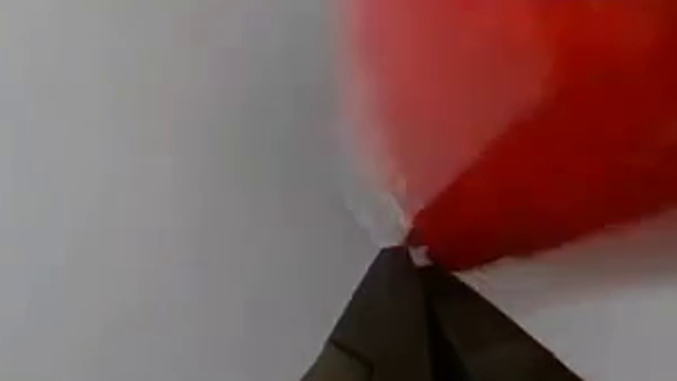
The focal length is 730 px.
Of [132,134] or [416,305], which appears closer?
[416,305]

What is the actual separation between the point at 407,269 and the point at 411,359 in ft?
0.085

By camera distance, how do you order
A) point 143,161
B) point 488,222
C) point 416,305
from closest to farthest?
point 416,305
point 488,222
point 143,161

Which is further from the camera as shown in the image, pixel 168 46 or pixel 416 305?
pixel 168 46

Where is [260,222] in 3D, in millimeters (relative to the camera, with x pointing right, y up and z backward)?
(-15, -6, -141)

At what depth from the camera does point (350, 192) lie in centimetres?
14.2

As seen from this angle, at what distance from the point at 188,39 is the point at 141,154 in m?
0.025

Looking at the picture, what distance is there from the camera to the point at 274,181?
0.142 metres

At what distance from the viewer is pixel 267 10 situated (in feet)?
0.485

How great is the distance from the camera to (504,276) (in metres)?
0.138

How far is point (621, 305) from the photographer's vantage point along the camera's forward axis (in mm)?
141

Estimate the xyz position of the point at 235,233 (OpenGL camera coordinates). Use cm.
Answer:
(-2.0, -0.8, -14.0)

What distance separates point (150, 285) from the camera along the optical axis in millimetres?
138

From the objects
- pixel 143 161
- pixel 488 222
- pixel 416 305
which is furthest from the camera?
pixel 143 161

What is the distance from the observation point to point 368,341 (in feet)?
0.250

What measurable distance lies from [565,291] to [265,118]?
0.221 feet

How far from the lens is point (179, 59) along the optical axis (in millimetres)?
145

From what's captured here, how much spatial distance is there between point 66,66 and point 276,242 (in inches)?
2.12

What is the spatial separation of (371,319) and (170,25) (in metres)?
0.088

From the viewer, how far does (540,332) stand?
139mm

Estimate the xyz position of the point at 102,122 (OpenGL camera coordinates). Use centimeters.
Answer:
(-4.6, 1.3, -14.2)

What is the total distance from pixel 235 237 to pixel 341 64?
0.040 metres
